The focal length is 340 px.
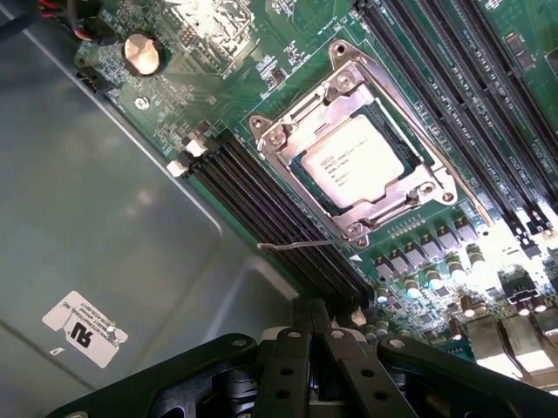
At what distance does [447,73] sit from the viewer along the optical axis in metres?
0.149

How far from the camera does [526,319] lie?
206mm

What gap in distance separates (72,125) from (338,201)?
147mm

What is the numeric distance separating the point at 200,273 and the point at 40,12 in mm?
151

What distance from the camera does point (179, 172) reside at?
0.195 meters

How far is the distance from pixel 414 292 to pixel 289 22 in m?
0.167

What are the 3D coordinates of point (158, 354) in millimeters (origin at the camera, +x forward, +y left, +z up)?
(152, 54, -63)

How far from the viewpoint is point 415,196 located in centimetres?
18.3

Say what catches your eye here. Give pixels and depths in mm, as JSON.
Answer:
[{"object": "case wall", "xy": [104, 200], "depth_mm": 170}]

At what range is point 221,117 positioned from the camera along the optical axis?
0.624 ft

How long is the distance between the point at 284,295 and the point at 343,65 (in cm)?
15.6

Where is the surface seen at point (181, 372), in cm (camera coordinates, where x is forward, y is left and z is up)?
(8.7, 2.5, -4.1)

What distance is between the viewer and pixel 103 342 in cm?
13.7

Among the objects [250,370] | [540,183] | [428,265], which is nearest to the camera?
[250,370]

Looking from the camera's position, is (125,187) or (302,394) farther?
(125,187)

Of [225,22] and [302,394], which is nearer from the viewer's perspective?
[302,394]

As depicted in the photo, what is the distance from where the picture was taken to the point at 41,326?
12.4cm

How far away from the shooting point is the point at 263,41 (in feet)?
0.539
